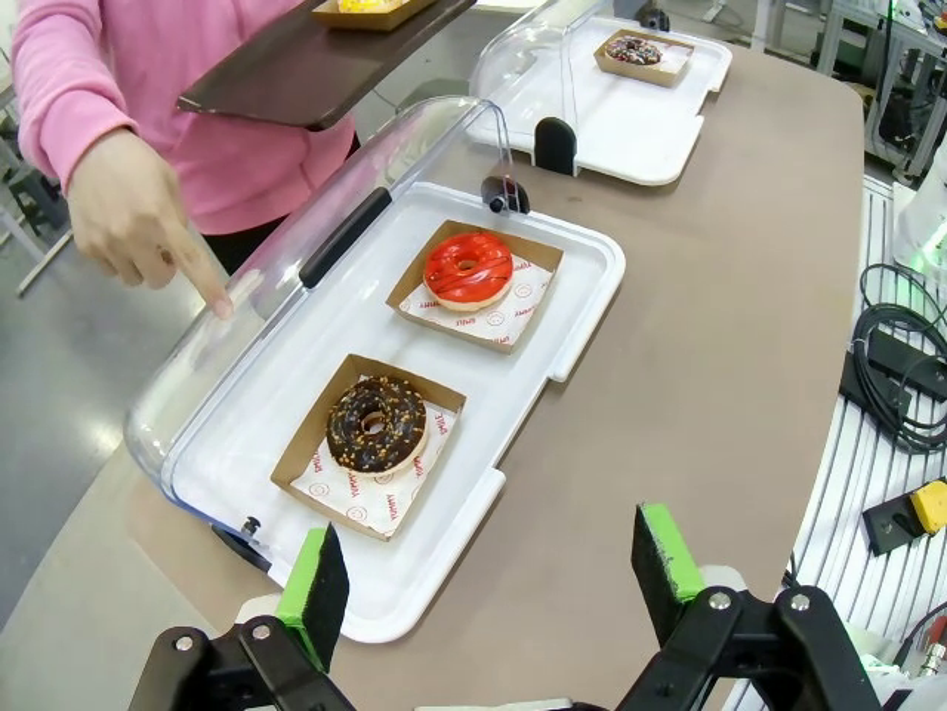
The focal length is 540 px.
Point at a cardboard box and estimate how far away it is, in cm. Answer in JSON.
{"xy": [540, 255], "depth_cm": 54.8}
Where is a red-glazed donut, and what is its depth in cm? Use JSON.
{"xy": [468, 270], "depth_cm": 53.5}
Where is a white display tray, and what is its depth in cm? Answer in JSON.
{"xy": [222, 459], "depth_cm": 49.6}
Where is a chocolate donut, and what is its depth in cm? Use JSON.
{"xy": [376, 428], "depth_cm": 45.9}
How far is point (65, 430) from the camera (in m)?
1.68
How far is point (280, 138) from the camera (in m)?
0.64
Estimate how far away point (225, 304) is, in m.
0.35
